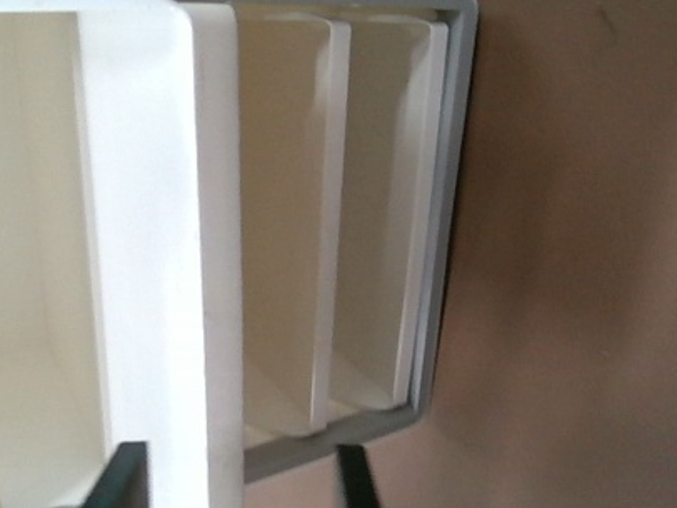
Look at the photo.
Can you tell how far the spot at pixel (559, 159) is from the camera? Report lengths in meters. No need to be exact.
It's roughly 0.34 m from the lens.
What distance is the spot at pixel (634, 502) from the camera at? Report lengths in meters. No need to be exact.
About 0.33 m.
How far does the camera sit from the spot at pixel (305, 307)? Report lengths in meters. No need to be exact.
Maybe 0.39 m.
I'd like the distance from the camera to the spot at pixel (531, 302). Report lengths in meters. No need to be exact.
Approximately 0.37 m.
What depth would a depth sensor at the camera report for the spot at pixel (489, 270)? Report lengths in meters. No need to be exact.
The camera is 0.39 m from the spot at pixel (489, 270).
At what distance from the camera does the spot at pixel (642, 347) appear? Report lengths in meters. No need to be exact.
It's 0.32 m away.
